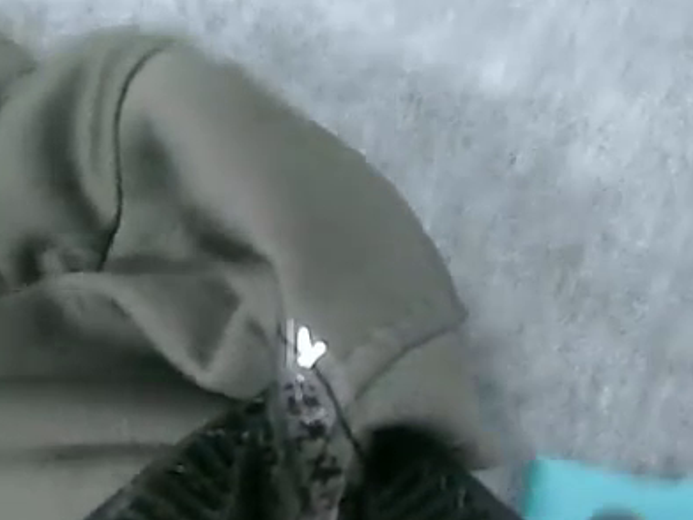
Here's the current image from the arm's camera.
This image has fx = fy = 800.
Input: In this picture, how far from the camera is the spot at [494, 71]?
1: 15.5 centimeters
2: 3.9 centimeters
3: 2.0 centimeters
4: 7.8 centimeters
Output: 1: 15.5 centimeters
Input: Tell me how far into the scene the spot at [405, 43] sits, measured from the camera.
1: 6.7 centimeters
2: 10.1 centimeters
3: 15.4 centimeters
Output: 3: 15.4 centimeters
Input: Where along the depth axis is the spot at [541, 308], counting from the camera?
1: 11.1 centimeters
2: 15.6 centimeters
Output: 2: 15.6 centimeters
